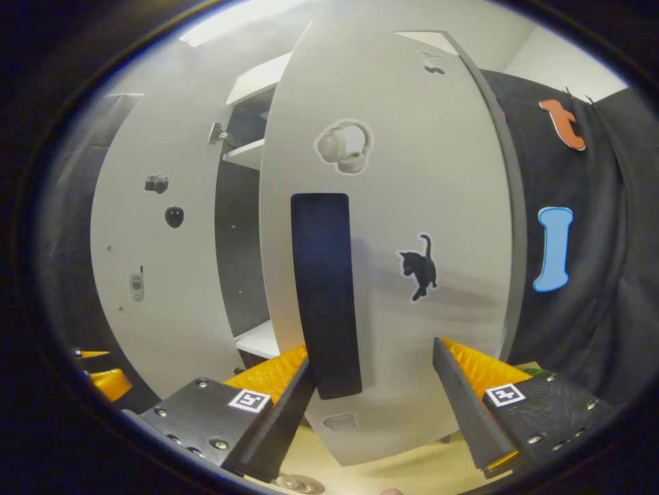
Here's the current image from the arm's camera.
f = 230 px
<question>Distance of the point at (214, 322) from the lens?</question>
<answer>That's 355 millimetres.</answer>
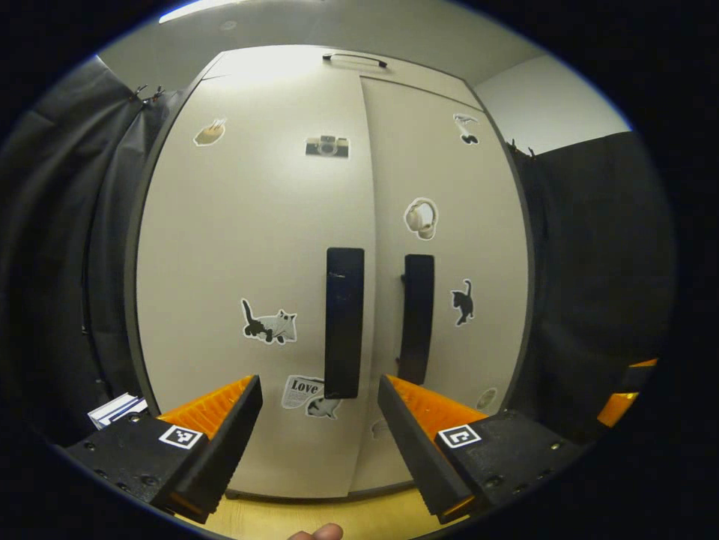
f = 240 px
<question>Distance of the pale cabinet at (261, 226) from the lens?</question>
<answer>That's 177 millimetres.</answer>
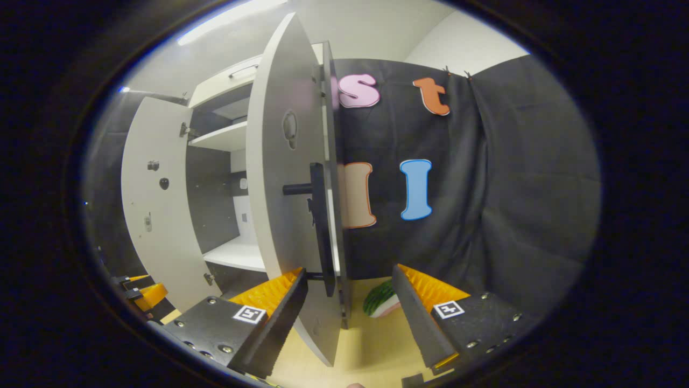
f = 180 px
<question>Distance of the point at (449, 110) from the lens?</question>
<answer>That's 584 millimetres.</answer>
